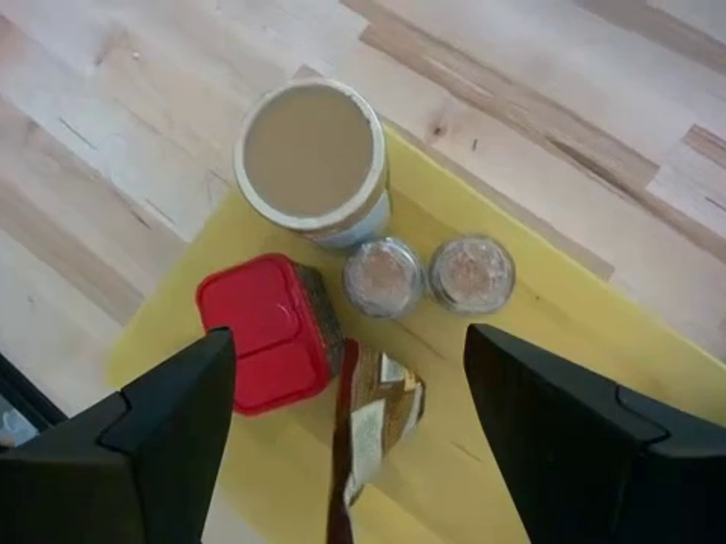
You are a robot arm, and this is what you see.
State the lateral offset of the packet at (x=381, y=407) with respect to the gripper tips. (in cm) No need to be exact. Don't use digits.
Answer: right by two centimetres
Are the gripper fingertips closer than 6 centimetres to the red-lidded box at (x=262, y=333)? True or false?
Answer: false
how far to the cup at (x=309, y=159) from gripper tips in each direction
(in cm) No need to be exact. Don't use digits.
Answer: left by one centimetre, up by three centimetres, forward by nine centimetres
What's the range from the camera to the packet at (x=381, y=407)? (in cm) No need to be exact. Don't use digits.
Answer: twenty-three centimetres
